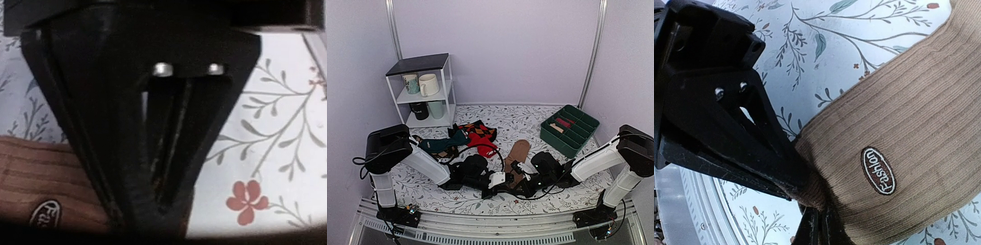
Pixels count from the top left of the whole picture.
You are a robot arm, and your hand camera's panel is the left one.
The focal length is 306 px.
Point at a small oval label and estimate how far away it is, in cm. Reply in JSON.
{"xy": [46, 212], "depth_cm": 11.8}
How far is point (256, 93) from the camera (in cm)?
14.5
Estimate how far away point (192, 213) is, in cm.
11.8
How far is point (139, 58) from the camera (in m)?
0.064
